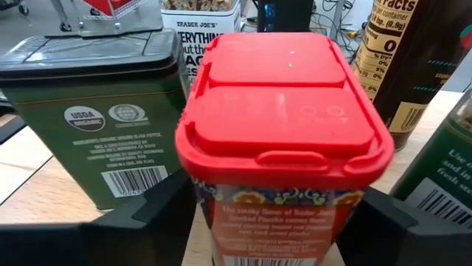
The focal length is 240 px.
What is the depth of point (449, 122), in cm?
6.7
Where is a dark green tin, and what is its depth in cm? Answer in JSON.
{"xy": [96, 117], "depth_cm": 8.8}
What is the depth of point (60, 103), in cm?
8.2
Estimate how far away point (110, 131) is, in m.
0.093
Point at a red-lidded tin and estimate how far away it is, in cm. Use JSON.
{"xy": [276, 126], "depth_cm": 5.1}
